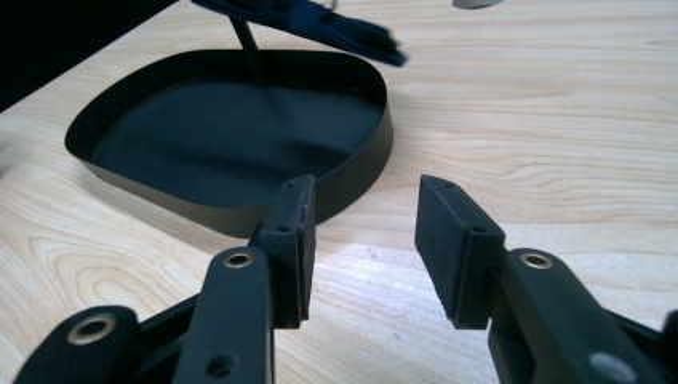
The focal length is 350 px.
depth to point 154,348 - 6.2 cm
Euclidean distance point 165,202 to point 480,284 - 20.2 cm
point 147,277 depth from viewpoint - 20.1 cm
distance from camera to point 480,284 - 7.6 cm
point 128,90 → point 147,277 length - 23.8 cm
